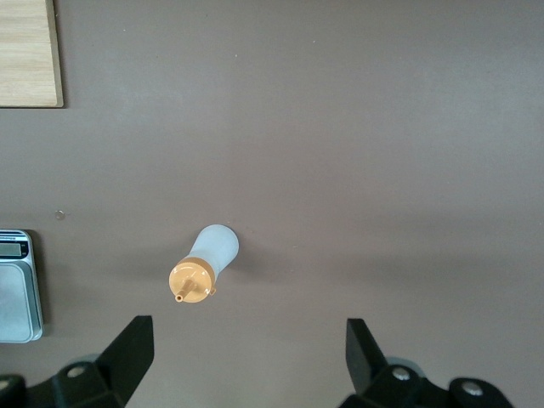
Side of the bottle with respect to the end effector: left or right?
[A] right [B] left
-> [B] left
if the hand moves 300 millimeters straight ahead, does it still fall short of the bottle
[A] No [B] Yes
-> [A] No
